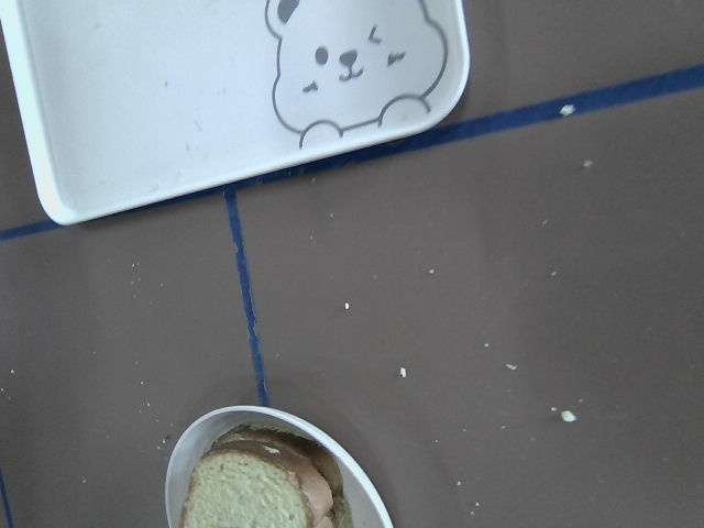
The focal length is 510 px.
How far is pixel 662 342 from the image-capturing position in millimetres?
250

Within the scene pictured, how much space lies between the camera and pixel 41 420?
1.679ft

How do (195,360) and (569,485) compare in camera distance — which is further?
(195,360)

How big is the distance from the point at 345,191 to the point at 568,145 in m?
0.129

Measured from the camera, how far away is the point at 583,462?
27.5 centimetres

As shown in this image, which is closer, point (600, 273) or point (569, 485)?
point (600, 273)

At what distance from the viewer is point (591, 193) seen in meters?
0.255

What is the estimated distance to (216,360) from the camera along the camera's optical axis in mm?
390

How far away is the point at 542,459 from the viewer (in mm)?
285

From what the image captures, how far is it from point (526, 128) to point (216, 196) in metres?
0.215

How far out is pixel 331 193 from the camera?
1.059ft

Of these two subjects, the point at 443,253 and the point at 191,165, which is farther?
the point at 191,165

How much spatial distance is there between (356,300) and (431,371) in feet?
0.209

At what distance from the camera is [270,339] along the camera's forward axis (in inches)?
14.27

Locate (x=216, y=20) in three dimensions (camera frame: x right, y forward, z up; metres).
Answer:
(-0.093, 0.343, 0.163)

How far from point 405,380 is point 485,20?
21.0 cm

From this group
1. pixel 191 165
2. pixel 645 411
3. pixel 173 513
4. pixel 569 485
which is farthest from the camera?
pixel 173 513

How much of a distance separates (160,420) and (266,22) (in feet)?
1.062

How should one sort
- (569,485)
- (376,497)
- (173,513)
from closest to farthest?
1. (569,485)
2. (376,497)
3. (173,513)

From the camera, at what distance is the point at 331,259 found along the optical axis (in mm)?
330

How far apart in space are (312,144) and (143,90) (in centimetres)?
15.5

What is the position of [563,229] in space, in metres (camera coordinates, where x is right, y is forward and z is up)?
(0.109, 0.263, 0.017)

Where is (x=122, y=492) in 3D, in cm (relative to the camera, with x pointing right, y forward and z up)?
(-21.2, 46.7, -21.2)
